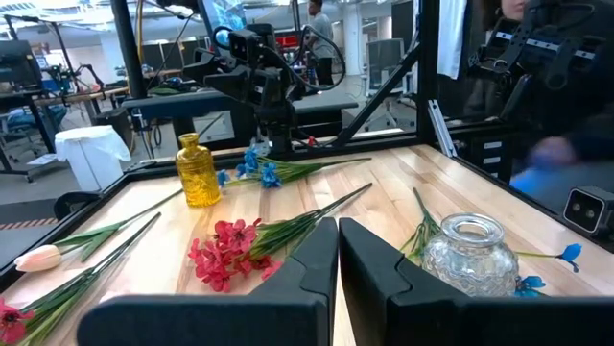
1. Which direction, right or left, would you tug the pink tulip bud @ (43, 258) to get it nearer the middle of the image?
right
2. A tight bounding box around the yellow vase @ (195, 159) must grow to also include the pink tulip bud @ (43, 258). Which side edge has to be pushed outward, the right or left one?
left
